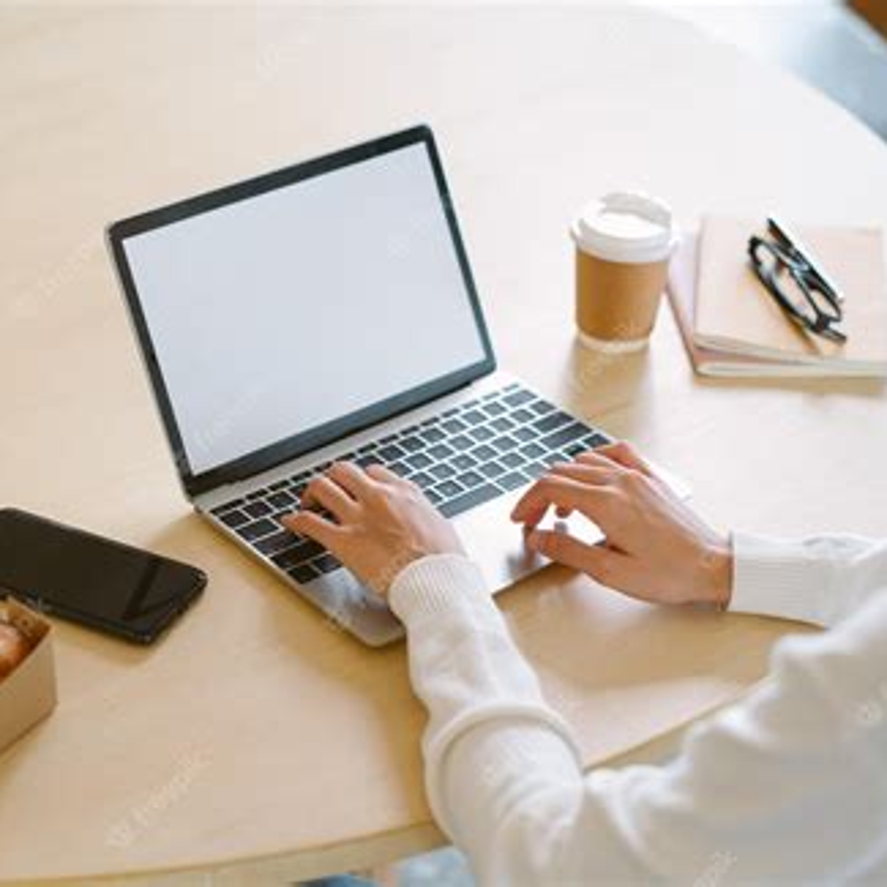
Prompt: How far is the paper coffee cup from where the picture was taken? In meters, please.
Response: 1.95

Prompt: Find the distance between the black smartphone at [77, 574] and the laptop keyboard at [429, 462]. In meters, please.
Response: 0.26

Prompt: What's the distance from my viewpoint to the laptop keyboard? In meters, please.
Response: 1.86

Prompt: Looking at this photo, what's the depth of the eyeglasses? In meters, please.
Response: 2.02

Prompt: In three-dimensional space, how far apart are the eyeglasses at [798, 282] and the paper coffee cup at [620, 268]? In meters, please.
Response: 0.15

